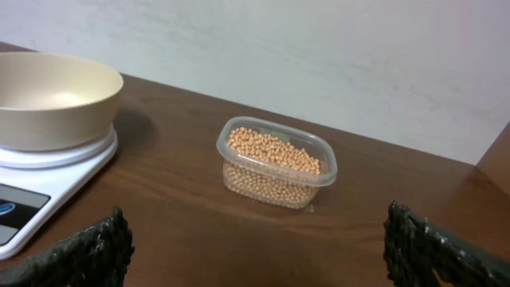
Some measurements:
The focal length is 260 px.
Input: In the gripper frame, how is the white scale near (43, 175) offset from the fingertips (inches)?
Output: Go 9.0 in to the left, 3.1 in down and 6.5 in forward.
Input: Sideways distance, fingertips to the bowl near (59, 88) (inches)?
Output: Best guess: 10.8 in to the left.
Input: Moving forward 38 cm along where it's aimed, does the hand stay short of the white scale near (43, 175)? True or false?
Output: False
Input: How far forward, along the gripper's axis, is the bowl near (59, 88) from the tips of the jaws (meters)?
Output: 0.285 m ahead.
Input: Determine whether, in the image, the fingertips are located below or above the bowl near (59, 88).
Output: In the image, the fingertips are below the bowl near (59, 88).
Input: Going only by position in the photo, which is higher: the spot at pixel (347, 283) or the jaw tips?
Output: In the photo, the jaw tips appear higher than the spot at pixel (347, 283).
